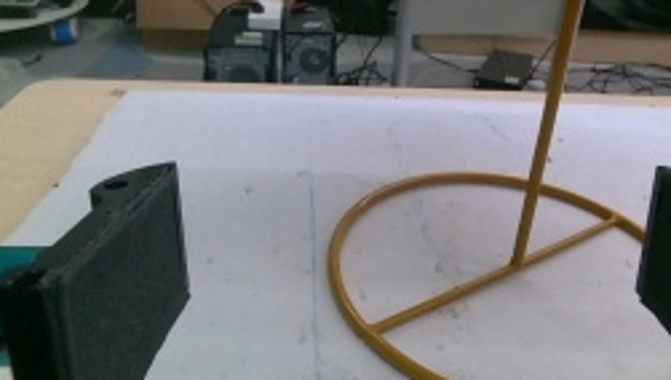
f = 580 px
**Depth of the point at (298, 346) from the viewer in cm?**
21.7 cm

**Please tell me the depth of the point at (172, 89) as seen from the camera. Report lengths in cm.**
43.5 cm

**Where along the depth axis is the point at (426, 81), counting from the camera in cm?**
236.8 cm

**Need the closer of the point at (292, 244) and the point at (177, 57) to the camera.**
the point at (292, 244)

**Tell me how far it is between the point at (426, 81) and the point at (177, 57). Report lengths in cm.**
104.6 cm

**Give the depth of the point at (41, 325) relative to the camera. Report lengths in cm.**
6.6 cm

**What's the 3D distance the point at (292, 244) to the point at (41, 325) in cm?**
20.5 cm

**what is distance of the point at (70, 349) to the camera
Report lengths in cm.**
6.8 cm

